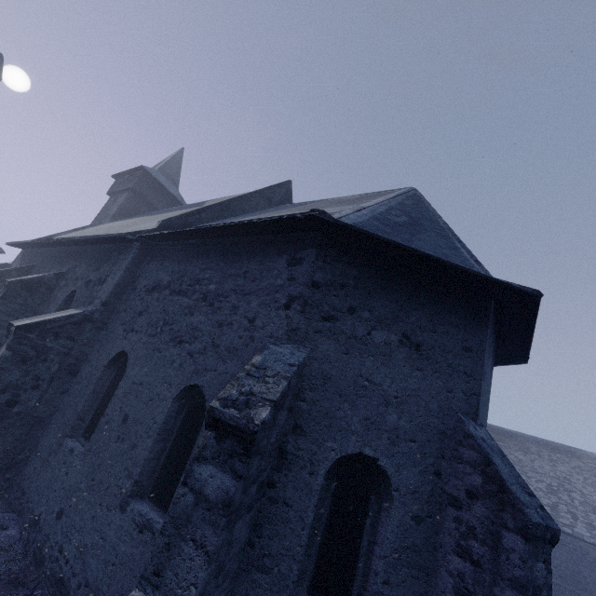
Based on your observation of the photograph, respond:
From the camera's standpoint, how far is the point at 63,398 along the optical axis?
7.39 metres

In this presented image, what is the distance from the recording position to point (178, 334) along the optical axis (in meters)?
6.21

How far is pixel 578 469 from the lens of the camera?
941 inches

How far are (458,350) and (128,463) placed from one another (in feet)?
19.8

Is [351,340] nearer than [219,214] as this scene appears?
Yes

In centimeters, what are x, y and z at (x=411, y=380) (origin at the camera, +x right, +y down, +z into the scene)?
(182, 133, 479)

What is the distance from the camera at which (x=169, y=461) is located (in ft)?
16.5

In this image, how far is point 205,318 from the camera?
6008 millimetres

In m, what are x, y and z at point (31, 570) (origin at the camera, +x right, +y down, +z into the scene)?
(-4.61, 4.71, 5.15)

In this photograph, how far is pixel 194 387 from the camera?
550 cm

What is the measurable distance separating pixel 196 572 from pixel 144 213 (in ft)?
71.1

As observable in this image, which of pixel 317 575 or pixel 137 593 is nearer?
pixel 137 593

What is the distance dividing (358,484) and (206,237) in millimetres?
5992

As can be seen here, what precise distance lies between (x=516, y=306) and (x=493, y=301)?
37cm

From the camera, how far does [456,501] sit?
413 cm

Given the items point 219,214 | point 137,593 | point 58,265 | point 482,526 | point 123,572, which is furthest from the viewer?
point 58,265

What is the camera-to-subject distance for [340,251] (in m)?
5.35

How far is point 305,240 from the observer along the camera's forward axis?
555 centimetres

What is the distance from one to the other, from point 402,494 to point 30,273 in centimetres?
1656

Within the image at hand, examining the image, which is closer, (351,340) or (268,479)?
(268,479)

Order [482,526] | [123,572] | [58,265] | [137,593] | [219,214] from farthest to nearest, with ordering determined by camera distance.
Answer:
[58,265], [219,214], [123,572], [482,526], [137,593]

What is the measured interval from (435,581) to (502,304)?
4.46 meters

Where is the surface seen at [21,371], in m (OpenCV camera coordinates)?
(-6.29, 1.66, 6.79)
